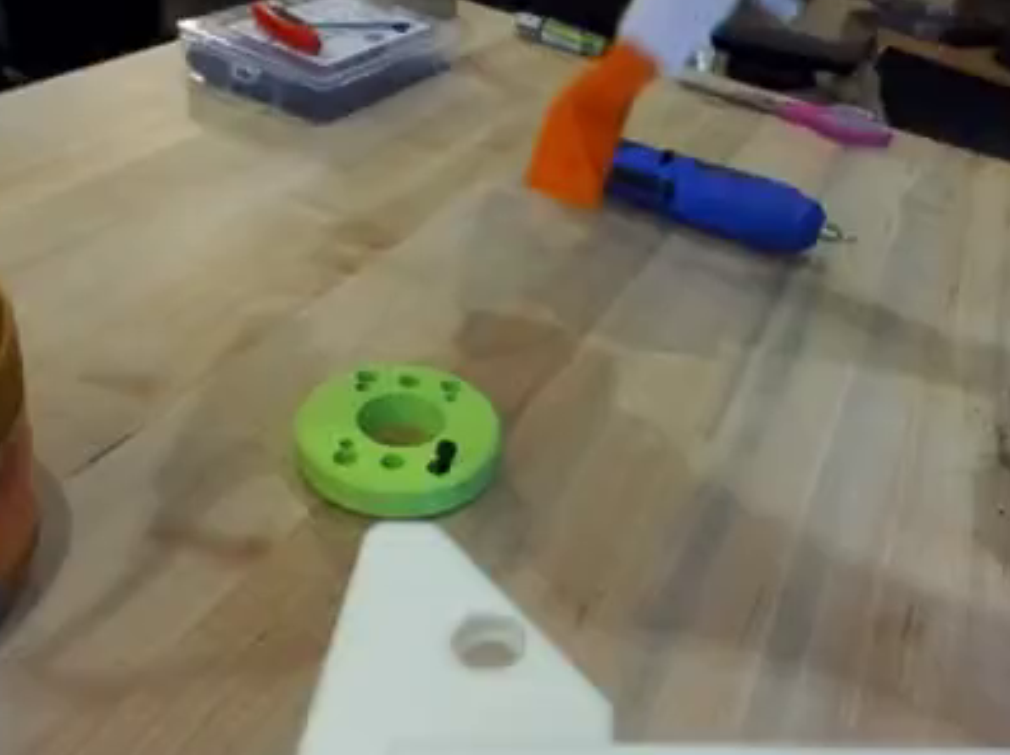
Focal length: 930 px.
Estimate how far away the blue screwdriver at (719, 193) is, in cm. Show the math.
True size ≈ 4.6 cm
Edges: (708, 235), (726, 169)
Size in the image = √((726 − 708)² + (235 − 169)²) = 68 px
Depth = focal length × true size / size in the image = 930 × 4.6 / 68 = 62.9 cm
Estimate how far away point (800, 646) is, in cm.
37.1
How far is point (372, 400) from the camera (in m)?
0.41
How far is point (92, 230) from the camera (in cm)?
51.5
